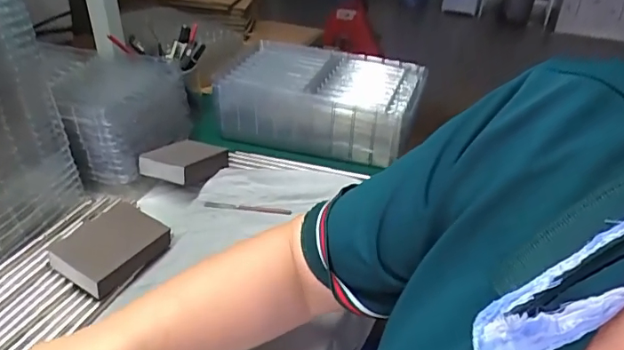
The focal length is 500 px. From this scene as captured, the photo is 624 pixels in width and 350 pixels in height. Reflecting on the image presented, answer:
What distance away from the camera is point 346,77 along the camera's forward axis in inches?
28.14

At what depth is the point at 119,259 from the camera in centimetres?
49.3

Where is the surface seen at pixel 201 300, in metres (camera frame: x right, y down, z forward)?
(-0.076, 0.086, 0.341)

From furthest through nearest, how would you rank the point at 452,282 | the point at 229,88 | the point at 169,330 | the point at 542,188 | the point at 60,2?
1. the point at 60,2
2. the point at 229,88
3. the point at 169,330
4. the point at 452,282
5. the point at 542,188

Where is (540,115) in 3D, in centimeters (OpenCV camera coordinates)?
(10.8, -2.8, 23.5)

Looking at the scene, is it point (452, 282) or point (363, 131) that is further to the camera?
point (363, 131)

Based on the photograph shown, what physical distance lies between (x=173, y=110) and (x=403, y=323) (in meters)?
0.52

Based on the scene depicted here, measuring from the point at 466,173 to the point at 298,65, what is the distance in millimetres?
509

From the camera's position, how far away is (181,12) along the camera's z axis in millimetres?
1175

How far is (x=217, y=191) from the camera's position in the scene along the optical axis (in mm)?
624

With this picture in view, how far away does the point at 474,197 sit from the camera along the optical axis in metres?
0.25

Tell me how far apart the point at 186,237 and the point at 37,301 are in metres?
0.16

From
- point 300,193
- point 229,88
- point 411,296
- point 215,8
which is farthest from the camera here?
point 215,8

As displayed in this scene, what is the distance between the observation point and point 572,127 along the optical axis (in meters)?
0.23

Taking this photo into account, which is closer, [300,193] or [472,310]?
[472,310]

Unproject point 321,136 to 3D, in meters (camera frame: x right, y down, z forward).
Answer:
(0.013, -0.054, 0.699)

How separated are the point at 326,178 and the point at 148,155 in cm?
22.2

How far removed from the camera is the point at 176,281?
35.3 centimetres

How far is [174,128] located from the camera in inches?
27.50

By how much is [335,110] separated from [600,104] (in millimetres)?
433

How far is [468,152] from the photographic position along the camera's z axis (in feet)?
0.84

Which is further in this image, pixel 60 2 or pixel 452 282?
pixel 60 2

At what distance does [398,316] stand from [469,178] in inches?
3.67
